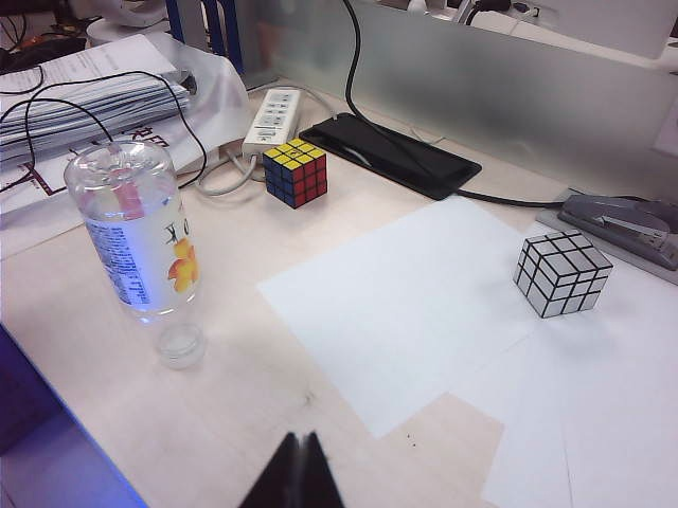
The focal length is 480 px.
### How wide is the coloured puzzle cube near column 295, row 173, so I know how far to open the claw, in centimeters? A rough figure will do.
Just about 9cm.

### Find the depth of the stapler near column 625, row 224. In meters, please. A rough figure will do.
Roughly 0.54m from the viewpoint.

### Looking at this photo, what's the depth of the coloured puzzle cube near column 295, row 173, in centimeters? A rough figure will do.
58cm, roughly.

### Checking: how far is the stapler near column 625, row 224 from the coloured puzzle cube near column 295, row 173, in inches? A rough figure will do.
Best guess: 15in.

